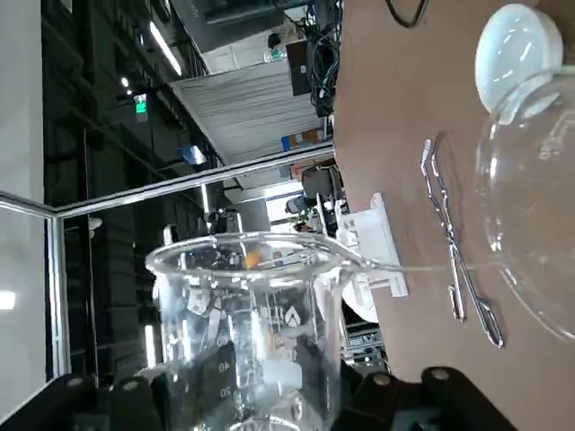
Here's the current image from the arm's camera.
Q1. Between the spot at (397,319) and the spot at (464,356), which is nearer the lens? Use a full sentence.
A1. Comparing the spot at (464,356) with the spot at (397,319), the nearer to the camera is the spot at (464,356).

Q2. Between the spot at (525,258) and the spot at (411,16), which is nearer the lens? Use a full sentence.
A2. Comparing the spot at (411,16) with the spot at (525,258), the nearer to the camera is the spot at (525,258).

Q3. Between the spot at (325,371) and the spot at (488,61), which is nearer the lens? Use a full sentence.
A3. Comparing the spot at (488,61) with the spot at (325,371), the nearer to the camera is the spot at (325,371).

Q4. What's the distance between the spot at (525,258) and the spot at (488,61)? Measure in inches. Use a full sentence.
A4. The segment joining the spot at (525,258) and the spot at (488,61) has a length of 5.8 inches.

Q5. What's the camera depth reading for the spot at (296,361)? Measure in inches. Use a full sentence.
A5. The estimated depth of the spot at (296,361) from the camera is 4.1 inches.

